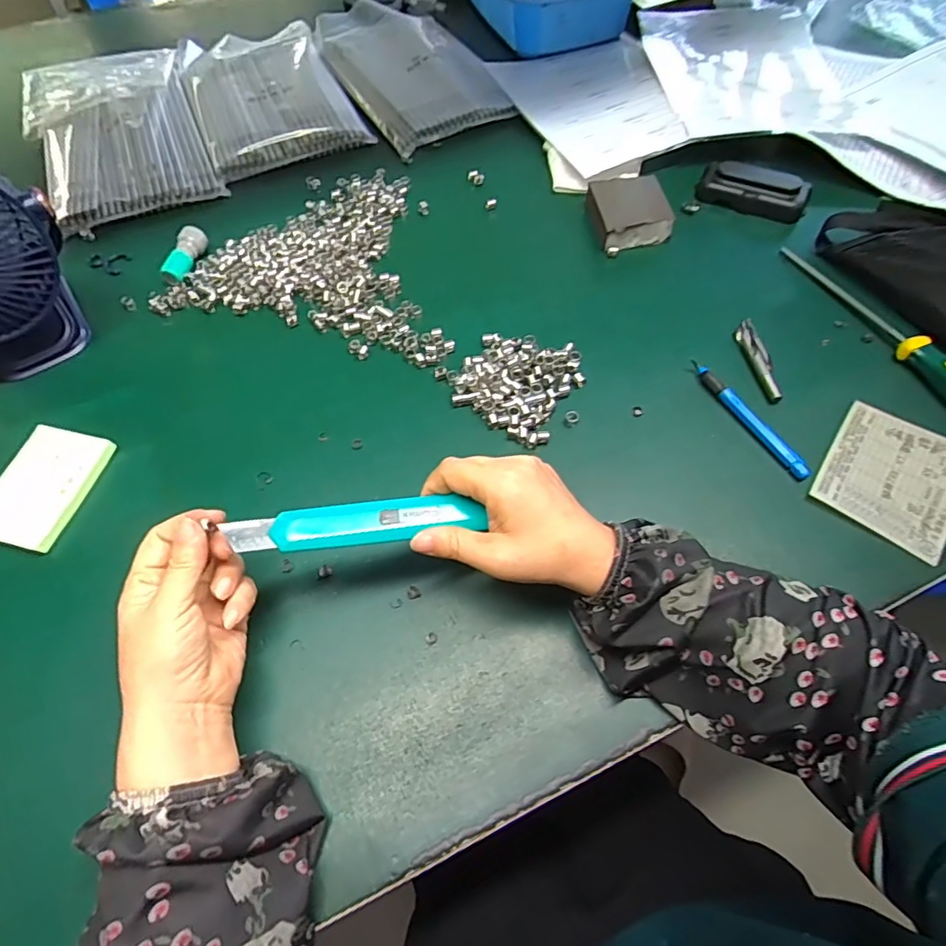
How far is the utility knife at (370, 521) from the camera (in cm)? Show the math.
Edges: (226, 537), (486, 512)
Actual size across the line of sight: about 15.4 cm
Size in pixels = sqrt((486 - 226)^2 + (537 - 512)^2) = 261 px
Focal length: about 540 px
Depth = focal length * actual size / size in pixels = 540 * 15.4 / 261 = 31.9 cm
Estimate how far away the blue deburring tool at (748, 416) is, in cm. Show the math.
Edges: (692, 361), (809, 478)
Actual size across the line of sight: about 12.7 cm
Size in pixels = sqrt((809 - 692)^2 + (478 - 361)^2) = 165 px
Depth = focal length * actual size / size in pixels = 540 * 12.7 / 165 = 41.6 cm
